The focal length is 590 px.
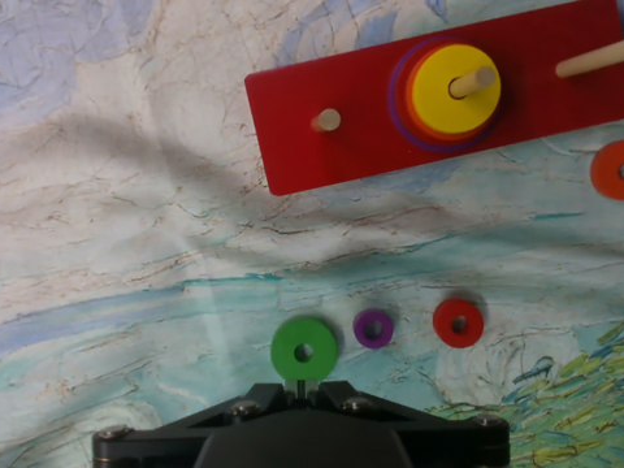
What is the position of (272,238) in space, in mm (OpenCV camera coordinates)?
(-20, 2, 291)

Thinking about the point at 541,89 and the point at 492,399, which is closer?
the point at 541,89

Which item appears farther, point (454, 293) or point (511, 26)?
point (454, 293)

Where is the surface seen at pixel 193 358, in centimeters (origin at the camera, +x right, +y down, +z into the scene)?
(-6.0, 6.3, 29.8)

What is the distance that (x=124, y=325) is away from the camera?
294 mm

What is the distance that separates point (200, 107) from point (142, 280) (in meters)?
0.090

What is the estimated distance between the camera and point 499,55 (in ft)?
0.915

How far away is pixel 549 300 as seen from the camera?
0.301 metres

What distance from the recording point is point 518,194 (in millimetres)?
295

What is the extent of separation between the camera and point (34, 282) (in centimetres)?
29.0

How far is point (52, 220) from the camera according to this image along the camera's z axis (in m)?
0.287

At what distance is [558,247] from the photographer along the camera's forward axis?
0.298 meters

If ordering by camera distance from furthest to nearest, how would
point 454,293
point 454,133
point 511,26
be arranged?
1. point 454,293
2. point 511,26
3. point 454,133

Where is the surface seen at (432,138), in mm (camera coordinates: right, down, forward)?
(55, -43, 266)

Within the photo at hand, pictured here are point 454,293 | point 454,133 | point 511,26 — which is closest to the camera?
point 454,133

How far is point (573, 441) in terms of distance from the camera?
311mm

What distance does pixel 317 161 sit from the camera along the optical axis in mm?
282

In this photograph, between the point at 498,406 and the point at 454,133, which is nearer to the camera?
the point at 454,133

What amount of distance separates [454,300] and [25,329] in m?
0.214

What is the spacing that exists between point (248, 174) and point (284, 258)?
0.147ft

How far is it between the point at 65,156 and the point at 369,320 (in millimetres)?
169

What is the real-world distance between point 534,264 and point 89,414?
23.8 centimetres

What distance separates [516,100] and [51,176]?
0.226m
